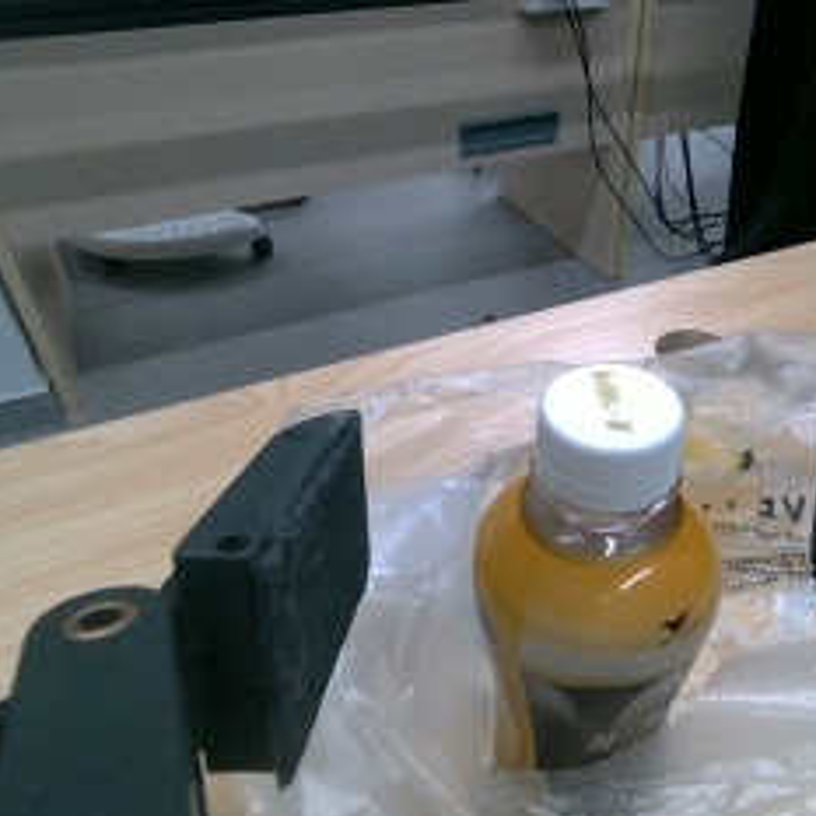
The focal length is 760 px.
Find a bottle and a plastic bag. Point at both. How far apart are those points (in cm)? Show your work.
Bottle: at (597, 548), depth ≈ 15.9 cm
Plastic bag: at (793, 754), depth ≈ 16.9 cm
Difference in the image plane ≈ 6.6 cm
Depth difference = 16.9 − 15.9 = 1.0 cm
Total distance = √(difference in the image plane² + depth difference²) = √(6.6² + 1.0²) = 6.7 cm
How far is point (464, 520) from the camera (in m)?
0.264
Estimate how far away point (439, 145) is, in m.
1.437
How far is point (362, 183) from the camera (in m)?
1.416
